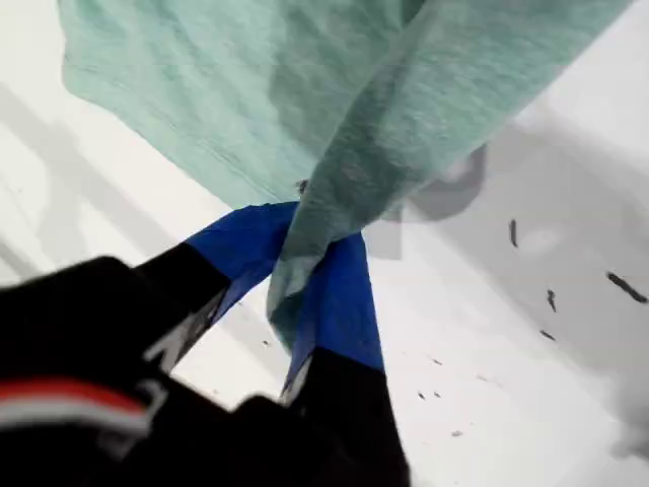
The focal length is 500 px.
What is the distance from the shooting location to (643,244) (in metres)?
0.16

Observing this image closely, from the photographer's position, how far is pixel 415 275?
0.728 ft

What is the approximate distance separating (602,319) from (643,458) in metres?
0.07

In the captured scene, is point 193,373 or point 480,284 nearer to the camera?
point 480,284

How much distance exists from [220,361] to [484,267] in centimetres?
21.2

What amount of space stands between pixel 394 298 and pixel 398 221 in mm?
42

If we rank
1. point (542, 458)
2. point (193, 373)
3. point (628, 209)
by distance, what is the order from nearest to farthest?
1. point (628, 209)
2. point (542, 458)
3. point (193, 373)

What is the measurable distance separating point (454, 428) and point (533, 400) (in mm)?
50

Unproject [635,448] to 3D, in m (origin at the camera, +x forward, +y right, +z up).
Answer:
(0.208, 0.130, -0.085)

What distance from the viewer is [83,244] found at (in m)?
0.34

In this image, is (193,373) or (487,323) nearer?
(487,323)

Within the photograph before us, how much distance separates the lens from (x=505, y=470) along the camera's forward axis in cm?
25.5

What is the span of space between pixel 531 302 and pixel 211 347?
220 millimetres

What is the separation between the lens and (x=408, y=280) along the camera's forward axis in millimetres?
225

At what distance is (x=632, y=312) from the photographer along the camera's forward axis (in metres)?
0.18

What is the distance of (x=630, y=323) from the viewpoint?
0.18m

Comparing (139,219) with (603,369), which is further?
(139,219)

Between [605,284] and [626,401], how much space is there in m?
0.06

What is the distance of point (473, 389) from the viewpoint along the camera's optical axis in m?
0.24

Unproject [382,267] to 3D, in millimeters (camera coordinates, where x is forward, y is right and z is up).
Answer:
(230, 28, -11)

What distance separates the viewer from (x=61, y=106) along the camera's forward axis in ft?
0.90

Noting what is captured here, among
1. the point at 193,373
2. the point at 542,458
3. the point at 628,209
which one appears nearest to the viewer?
the point at 628,209

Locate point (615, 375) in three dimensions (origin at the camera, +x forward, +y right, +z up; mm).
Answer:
(195, 114, -51)
